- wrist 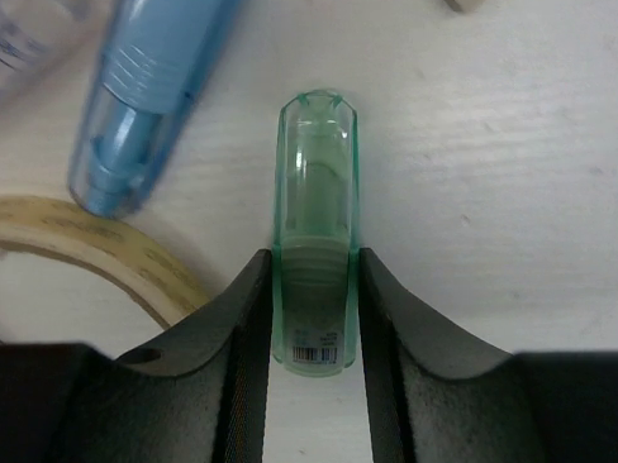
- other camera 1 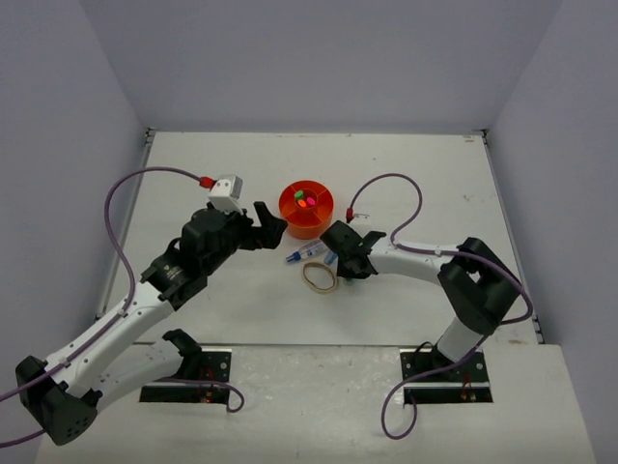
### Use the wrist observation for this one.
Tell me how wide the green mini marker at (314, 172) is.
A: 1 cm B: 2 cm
B

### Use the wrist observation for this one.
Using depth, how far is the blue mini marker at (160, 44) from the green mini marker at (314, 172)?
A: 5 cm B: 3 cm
A

